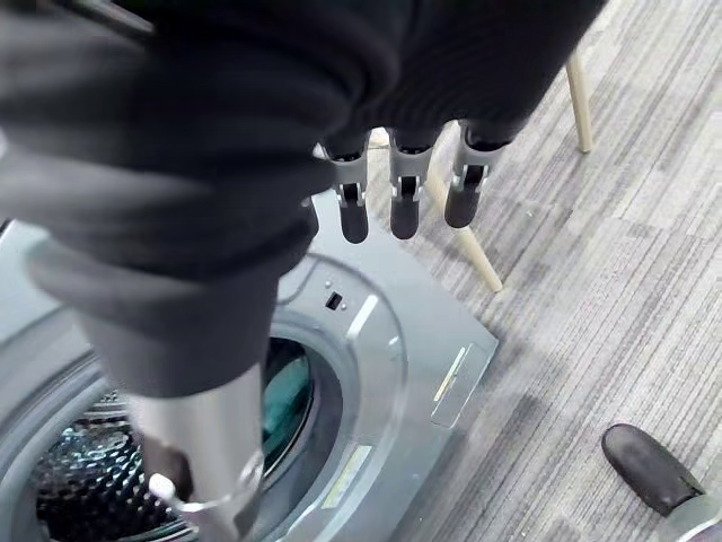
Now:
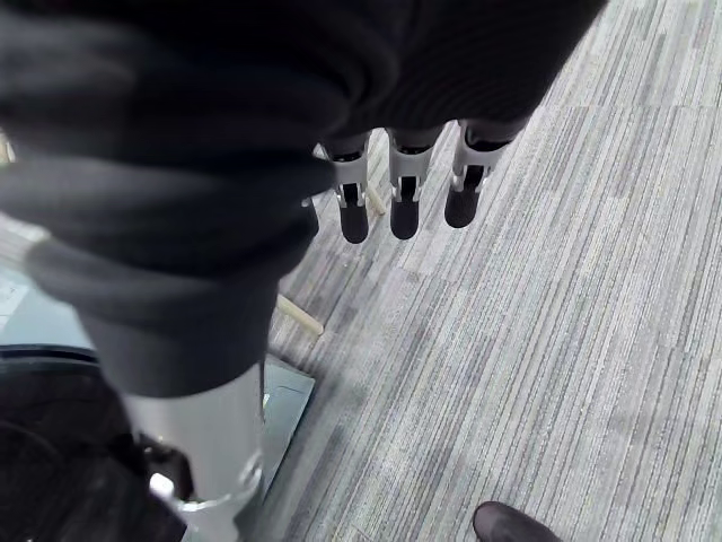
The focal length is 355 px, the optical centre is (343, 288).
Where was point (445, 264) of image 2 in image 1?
[692, 216]
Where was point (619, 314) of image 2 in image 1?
out of view
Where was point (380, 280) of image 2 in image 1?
[586, 233]
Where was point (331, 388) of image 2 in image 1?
[514, 353]
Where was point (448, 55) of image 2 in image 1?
on the gripper
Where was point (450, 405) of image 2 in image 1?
[703, 394]
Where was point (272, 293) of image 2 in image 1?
on the gripper
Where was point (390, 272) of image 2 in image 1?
[602, 224]
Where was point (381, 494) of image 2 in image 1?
[594, 481]
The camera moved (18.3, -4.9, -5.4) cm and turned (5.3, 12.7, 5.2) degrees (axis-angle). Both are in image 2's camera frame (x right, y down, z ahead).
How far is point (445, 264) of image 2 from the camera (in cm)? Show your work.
Same point in image 1: (692, 216)
Lens distortion: small
Without the rotation = (692, 216) rotated by (-5.3, -12.7, -5.2) degrees = (555, 236)
Parallax in x = 555 - 445 = 110 px
Pixels from centre = 555 - 343 = 212 px
Depth = (focal length * move right - pixels from centre * move ahead) / parallax = (355 * 18.3 - 212 * (-5.4)) / 110 = (6496.5 - (-1144.8)) / 110 = 7641.3 / 110 = 69.5 cm
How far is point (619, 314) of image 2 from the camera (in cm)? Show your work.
Same point in image 1: out of view, so can't triangulate
Depth: about 52.9 cm
